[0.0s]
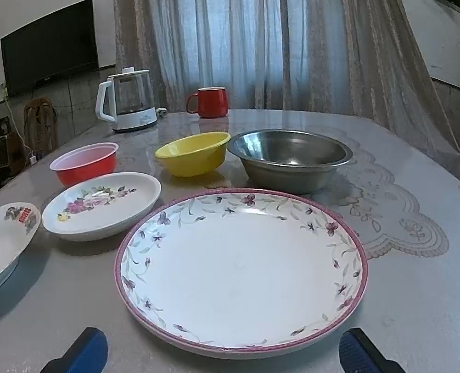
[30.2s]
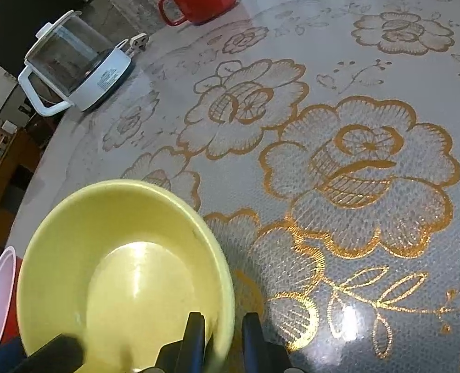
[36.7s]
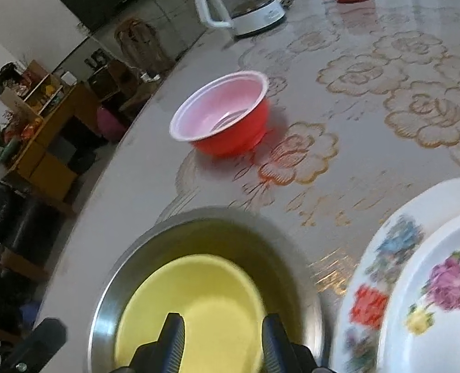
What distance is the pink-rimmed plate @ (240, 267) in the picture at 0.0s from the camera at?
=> 8.2 in
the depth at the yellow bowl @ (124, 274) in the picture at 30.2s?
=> 5.6 in
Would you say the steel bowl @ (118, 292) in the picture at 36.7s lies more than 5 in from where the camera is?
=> yes
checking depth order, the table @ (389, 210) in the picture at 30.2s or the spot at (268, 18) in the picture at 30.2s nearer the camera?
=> the table @ (389, 210) in the picture at 30.2s
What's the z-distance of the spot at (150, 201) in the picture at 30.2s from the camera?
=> 5.1 in
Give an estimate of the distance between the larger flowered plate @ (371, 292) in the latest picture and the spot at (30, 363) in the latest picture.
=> 7.1 in
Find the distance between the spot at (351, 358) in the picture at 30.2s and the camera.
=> 3.5 in
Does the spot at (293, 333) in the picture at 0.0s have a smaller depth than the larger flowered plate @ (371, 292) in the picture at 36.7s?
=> no
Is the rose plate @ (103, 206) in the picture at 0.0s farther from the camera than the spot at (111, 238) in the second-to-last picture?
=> yes
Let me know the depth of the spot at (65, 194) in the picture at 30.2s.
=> 12.6 in
